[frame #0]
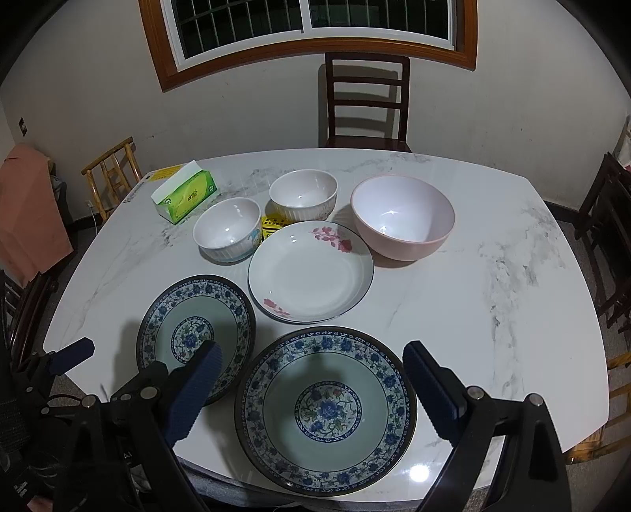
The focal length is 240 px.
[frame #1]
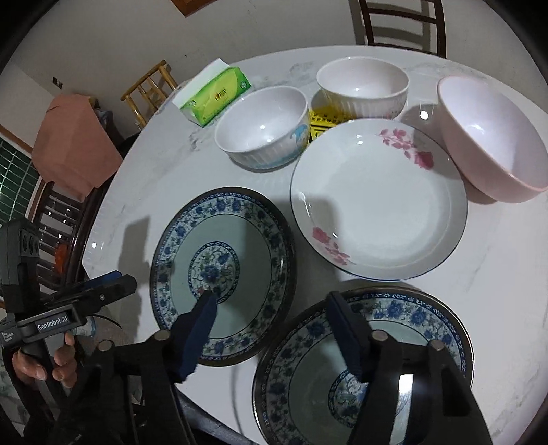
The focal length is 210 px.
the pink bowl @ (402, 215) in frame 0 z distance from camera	38.0 cm
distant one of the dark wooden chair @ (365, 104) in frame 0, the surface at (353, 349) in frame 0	the dark wooden chair @ (365, 104) in frame 0
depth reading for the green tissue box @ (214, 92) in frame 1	31.4 cm
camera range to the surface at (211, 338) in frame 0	30.1 cm
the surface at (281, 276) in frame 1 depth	18.8 cm
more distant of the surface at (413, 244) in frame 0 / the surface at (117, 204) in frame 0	the surface at (117, 204) in frame 0
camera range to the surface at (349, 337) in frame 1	7.6 cm
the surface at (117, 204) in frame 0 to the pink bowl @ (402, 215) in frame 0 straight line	160.9 cm
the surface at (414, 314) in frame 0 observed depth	29.8 cm
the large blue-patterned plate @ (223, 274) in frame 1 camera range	22.2 cm
